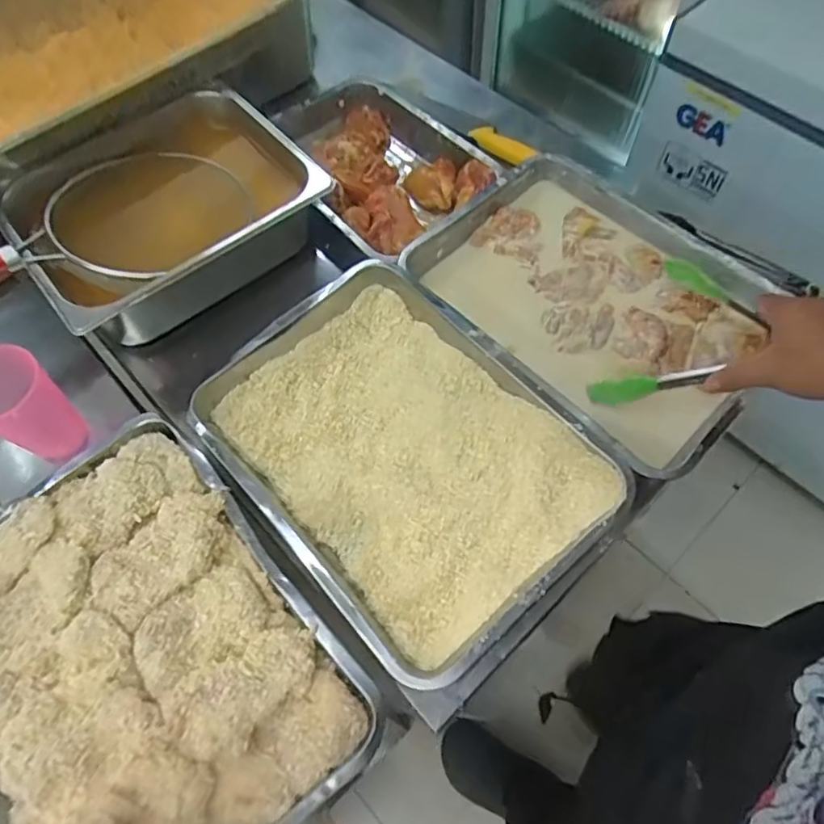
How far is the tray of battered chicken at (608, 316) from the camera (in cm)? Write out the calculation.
Opposite edges: (473, 200), (739, 415)
Actual size: about 39.0 cm
Size in pixels = sqrt((739 - 473)^2 + (415 - 200)^2) = 342 px
Focal length: about 610 px
Distance = focal length * actual size / size in pixels = 610 * 39.0 / 342 = 69.6 cm
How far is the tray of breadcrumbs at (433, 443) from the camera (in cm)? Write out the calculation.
Opposite edges: (267, 327), (537, 600)
Actual size: about 39.2 cm
Size in pixels = sqrt((537 - 267)^2 + (600 - 327)^2) = 384 px
Distance = focal length * actual size / size in pixels = 610 * 39.2 / 384 = 62.3 cm
